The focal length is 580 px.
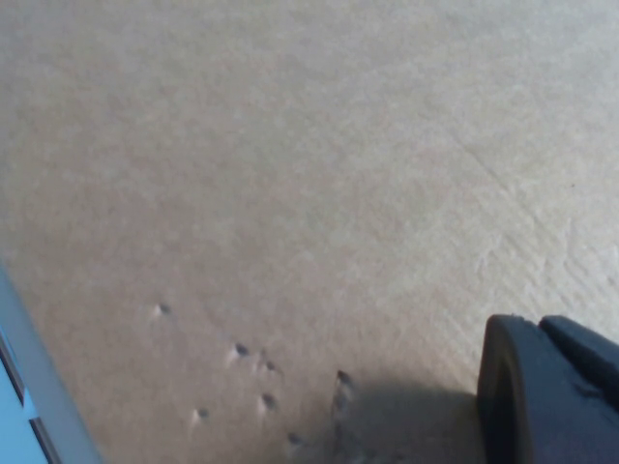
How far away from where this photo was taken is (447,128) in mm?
167

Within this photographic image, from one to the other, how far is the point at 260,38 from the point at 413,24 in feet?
0.169

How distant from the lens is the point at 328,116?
0.531ft

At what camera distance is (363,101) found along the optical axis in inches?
6.60

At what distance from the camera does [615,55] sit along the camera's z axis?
20.0 cm

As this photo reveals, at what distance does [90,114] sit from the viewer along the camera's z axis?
0.487 ft

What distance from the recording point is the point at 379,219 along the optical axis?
0.147 metres

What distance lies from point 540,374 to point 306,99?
101mm

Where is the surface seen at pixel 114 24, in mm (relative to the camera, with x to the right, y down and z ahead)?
(-53, -61, 167)

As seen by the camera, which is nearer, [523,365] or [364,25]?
[523,365]

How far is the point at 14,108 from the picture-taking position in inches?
5.74

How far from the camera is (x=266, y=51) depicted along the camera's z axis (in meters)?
0.172

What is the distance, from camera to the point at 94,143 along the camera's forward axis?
145mm

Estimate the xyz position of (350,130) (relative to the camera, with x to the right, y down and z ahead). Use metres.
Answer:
(0.013, -0.030, 0.161)

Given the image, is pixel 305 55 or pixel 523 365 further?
pixel 305 55

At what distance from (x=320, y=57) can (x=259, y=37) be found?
0.019m

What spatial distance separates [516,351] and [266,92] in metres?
0.098

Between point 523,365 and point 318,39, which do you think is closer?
point 523,365

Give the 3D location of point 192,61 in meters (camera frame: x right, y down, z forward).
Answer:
(-0.031, -0.050, 0.164)

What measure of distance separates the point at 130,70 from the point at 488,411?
0.401 ft

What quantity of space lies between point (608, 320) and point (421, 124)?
0.230 ft
